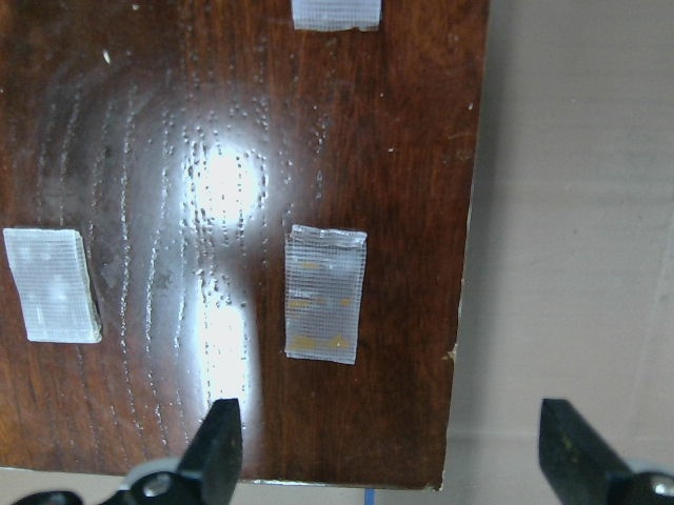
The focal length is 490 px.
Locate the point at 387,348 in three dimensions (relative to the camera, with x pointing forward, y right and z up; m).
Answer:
(0.216, 0.021, -0.042)

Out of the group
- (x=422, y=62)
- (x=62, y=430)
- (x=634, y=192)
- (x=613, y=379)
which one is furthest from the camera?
(x=613, y=379)

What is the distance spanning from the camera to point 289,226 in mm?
202

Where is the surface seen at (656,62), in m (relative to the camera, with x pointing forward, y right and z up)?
(0.359, 0.234, 0.142)

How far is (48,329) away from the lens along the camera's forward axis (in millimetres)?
219

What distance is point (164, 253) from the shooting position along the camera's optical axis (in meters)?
0.208

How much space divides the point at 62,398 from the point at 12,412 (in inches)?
1.14

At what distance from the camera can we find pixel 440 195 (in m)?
0.196

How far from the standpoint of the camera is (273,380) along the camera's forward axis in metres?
0.224

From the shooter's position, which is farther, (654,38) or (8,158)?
(654,38)

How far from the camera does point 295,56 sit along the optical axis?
18.3 cm

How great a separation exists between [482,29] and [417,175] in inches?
2.24

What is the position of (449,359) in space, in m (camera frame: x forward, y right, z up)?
(0.216, 0.048, -0.046)

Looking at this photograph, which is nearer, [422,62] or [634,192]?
[422,62]

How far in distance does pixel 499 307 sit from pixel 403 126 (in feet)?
0.894

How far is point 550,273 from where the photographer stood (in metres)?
0.408

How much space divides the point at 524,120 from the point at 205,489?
1.152 ft

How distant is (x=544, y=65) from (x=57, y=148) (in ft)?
1.081

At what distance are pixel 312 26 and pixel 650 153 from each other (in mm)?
320

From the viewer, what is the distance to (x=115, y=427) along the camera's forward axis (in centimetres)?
23.6

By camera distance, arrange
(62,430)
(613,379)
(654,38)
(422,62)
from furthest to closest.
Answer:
(613,379) > (654,38) > (62,430) > (422,62)

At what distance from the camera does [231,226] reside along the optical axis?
20.4 centimetres

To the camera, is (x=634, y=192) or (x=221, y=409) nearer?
(x=221, y=409)
